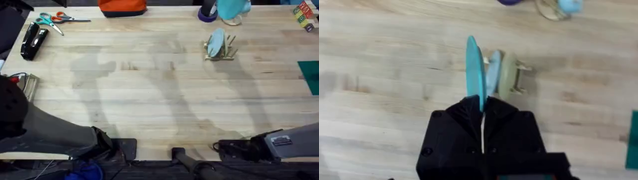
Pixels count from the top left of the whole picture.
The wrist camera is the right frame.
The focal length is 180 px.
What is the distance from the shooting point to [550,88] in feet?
1.60

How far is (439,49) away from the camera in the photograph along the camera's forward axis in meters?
0.50

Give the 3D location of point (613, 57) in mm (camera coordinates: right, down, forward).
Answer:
(348, -79, 479)

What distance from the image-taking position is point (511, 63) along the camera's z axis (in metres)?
0.40

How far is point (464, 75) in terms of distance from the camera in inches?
19.54

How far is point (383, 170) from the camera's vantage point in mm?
518

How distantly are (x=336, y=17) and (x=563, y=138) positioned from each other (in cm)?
70.7

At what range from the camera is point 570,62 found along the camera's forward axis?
48.4 cm

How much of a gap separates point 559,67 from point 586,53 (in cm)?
8.0

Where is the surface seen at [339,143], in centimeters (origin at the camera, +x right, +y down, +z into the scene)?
(-40.4, 16.1, 52.0)

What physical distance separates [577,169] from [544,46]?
1.130 ft

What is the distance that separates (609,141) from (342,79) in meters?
0.75

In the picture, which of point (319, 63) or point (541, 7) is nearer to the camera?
point (541, 7)

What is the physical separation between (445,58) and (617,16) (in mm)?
464

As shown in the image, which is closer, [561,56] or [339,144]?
[561,56]

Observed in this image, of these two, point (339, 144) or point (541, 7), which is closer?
point (541, 7)

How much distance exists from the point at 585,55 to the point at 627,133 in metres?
0.24

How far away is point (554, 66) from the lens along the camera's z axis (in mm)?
486

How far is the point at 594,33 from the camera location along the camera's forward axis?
18.85 inches

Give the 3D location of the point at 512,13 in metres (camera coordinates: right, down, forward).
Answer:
(0.084, -0.196, 0.486)

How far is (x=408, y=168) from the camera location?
514mm
